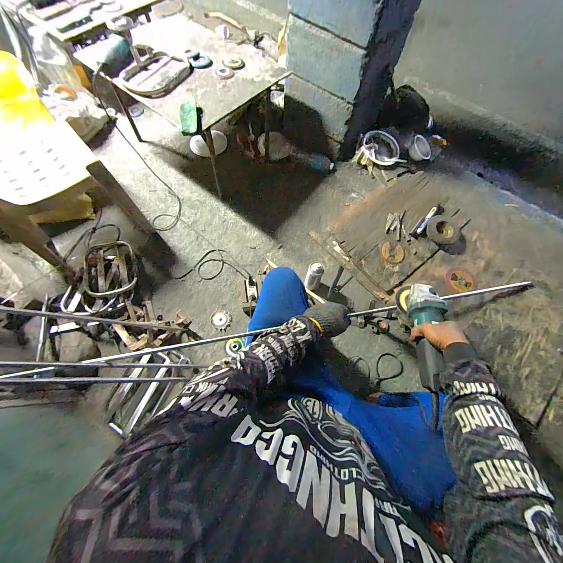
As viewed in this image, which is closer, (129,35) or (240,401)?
(240,401)

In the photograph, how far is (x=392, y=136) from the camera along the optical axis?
1.354 metres

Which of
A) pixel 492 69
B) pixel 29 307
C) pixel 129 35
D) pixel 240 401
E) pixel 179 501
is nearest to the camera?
pixel 179 501

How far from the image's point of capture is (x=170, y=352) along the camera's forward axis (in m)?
0.951

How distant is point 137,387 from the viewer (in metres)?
0.885

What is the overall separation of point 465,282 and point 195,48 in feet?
4.725

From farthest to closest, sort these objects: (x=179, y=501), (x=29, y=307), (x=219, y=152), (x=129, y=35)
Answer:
(x=219, y=152), (x=129, y=35), (x=29, y=307), (x=179, y=501)

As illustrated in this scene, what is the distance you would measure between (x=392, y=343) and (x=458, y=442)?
705 mm

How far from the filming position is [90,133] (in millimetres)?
1301

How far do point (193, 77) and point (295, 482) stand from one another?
134.1 cm

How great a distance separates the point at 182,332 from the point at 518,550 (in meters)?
1.009

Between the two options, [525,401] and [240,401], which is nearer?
[240,401]

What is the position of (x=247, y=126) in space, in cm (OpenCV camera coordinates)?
(-19.2, -87.7, 142.8)

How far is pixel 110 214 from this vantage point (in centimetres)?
124.1

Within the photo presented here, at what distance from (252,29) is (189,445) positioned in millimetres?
2694

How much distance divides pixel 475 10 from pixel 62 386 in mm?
2844

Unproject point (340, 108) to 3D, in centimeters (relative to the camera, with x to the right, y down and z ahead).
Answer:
(27.4, -80.0, 116.8)

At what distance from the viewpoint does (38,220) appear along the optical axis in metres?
1.018

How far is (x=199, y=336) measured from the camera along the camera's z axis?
1042 millimetres

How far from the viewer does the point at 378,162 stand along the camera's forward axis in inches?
52.90

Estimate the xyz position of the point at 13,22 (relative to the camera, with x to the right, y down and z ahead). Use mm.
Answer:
(-1240, -1200, 1169)

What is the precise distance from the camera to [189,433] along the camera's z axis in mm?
227

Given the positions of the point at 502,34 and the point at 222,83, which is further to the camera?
the point at 502,34
